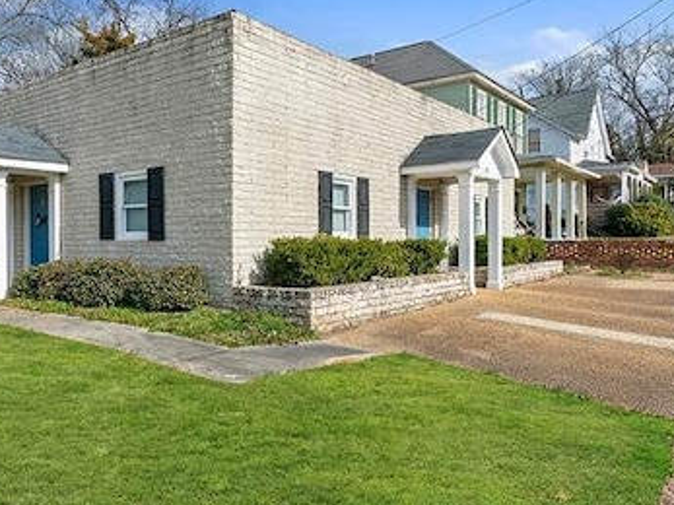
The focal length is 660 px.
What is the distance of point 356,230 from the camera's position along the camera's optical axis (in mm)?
13561

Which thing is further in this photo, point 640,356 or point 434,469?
point 640,356

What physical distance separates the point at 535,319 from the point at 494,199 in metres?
4.70

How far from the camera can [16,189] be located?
1437 centimetres

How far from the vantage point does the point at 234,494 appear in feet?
12.3

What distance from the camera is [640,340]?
936cm

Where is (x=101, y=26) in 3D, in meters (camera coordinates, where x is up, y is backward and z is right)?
(11.18, -31.15, -11.58)

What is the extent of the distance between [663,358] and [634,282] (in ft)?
30.5

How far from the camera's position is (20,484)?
369cm

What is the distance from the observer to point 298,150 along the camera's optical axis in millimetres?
11864

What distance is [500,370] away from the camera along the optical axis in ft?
24.7

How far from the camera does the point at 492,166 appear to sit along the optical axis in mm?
15399

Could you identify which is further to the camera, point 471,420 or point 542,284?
point 542,284

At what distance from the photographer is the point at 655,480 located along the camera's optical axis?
14.5 feet

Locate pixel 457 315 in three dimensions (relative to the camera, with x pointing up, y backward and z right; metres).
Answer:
(-1.03, -11.44, 1.92)

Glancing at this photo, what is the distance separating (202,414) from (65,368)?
227 centimetres

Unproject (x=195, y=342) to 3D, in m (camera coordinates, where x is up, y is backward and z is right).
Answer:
(-1.16, -8.39, -1.84)

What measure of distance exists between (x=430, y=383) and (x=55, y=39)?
1236 inches

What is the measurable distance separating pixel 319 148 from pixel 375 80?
2724mm

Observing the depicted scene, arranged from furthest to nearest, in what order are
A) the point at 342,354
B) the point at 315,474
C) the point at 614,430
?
the point at 342,354, the point at 614,430, the point at 315,474

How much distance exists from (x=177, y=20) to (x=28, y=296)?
2515 cm

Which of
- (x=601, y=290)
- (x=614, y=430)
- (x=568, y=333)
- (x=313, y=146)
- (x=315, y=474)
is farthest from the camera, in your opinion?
(x=601, y=290)

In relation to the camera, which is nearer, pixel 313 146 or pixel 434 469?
pixel 434 469
